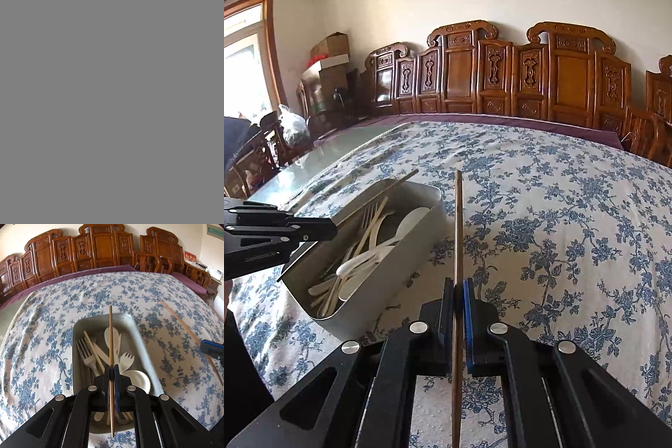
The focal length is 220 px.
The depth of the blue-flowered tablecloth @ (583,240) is 245 mm.
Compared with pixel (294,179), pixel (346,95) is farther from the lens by 980 mm.
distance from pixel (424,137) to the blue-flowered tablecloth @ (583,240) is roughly 525 mm
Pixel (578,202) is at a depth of 302 mm.
